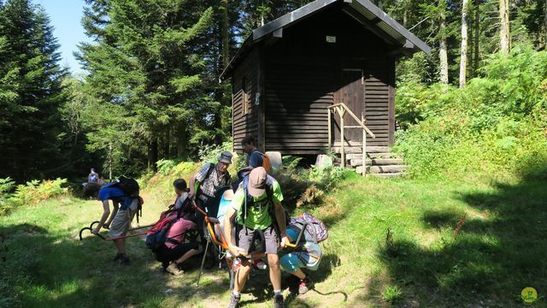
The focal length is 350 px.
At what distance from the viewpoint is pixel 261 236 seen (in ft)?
13.7

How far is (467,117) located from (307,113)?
15.9 ft

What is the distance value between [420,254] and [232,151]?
12.1m

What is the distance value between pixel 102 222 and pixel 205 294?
2249 mm

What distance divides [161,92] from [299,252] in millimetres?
16006

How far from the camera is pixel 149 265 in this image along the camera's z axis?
6191 mm

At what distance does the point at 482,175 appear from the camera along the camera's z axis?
8297 millimetres

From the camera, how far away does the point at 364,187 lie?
8438 mm

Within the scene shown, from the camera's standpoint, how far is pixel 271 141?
38.3 feet

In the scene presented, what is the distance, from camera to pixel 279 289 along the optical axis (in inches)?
167

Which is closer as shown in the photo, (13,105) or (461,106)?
(461,106)

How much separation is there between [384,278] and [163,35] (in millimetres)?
16287

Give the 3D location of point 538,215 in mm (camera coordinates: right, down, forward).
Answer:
(4024, 930, 5383)

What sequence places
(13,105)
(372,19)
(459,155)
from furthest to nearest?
(13,105), (372,19), (459,155)

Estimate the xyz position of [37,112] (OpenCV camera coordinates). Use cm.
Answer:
(-1334, -234, 1997)

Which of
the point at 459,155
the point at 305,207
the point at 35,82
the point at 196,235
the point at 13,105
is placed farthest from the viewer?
the point at 35,82

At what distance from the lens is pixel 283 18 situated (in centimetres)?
1009

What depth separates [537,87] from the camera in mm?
9312

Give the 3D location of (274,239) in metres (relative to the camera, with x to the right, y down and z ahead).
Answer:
(0.02, 1.01, 4.22)

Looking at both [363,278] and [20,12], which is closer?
[363,278]

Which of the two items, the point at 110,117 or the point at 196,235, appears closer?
the point at 196,235

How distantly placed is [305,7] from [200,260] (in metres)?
7.64

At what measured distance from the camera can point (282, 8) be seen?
24625 mm
